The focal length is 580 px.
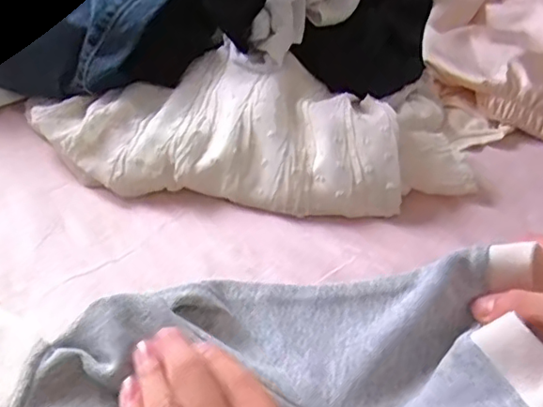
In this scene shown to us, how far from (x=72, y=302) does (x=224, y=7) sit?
0.979 ft

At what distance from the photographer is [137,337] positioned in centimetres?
32.5

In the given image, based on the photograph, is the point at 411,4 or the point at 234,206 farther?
the point at 411,4

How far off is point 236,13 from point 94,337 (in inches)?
12.77

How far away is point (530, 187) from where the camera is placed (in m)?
0.48

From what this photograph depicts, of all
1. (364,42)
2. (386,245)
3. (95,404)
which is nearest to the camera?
(95,404)

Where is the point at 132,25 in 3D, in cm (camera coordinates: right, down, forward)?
(-12.4, -15.9, 51.7)

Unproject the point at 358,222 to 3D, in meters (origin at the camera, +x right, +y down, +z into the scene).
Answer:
(0.065, 0.014, 0.431)

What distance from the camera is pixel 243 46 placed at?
0.53m

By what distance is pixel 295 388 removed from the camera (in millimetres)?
318

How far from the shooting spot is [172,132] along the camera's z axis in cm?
46.8

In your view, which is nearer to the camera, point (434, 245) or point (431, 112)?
point (434, 245)

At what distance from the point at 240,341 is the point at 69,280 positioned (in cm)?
13.1

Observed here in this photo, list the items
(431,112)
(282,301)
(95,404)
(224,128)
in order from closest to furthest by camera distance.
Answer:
(95,404) < (282,301) < (224,128) < (431,112)

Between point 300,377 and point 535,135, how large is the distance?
0.34 m

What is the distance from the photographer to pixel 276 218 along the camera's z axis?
0.44m

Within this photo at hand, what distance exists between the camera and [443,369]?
0.31 m

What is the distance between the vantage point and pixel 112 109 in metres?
0.49

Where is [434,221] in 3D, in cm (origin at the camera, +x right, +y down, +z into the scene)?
(12.4, 1.4, 43.9)

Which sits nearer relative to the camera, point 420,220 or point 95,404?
point 95,404

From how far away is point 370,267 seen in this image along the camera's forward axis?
1.317 feet

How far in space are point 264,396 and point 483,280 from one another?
0.506ft

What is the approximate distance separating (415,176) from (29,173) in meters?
0.31
